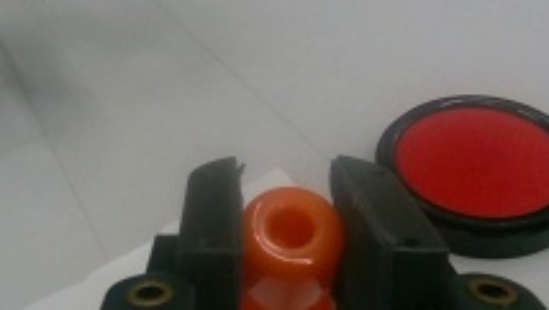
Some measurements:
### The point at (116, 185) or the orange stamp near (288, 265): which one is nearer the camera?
orange stamp near (288, 265)

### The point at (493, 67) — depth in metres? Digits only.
0.254

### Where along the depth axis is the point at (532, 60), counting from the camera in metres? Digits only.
0.255

